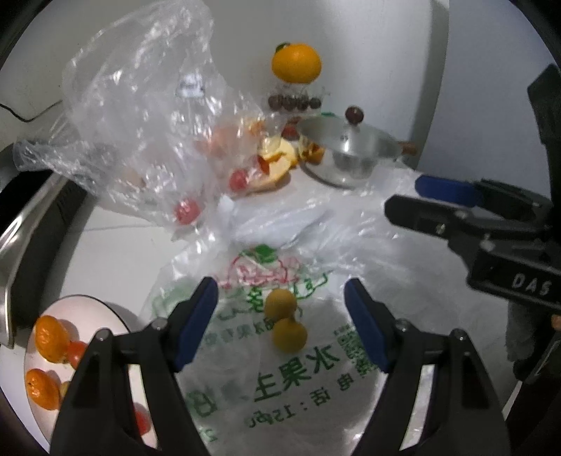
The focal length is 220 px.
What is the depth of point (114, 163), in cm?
20.1
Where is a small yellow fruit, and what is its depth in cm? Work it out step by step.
Location: (281, 301)
Opposite edges: (264, 304), (296, 304)
Size in pixels = 296 - 264 = 32 px
Actual size ~ 2.4 cm
Distance = focal length * actual size / size in pixels = 220 * 2.4 / 32 = 16.5 cm
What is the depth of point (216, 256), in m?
0.16
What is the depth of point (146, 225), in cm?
23.3
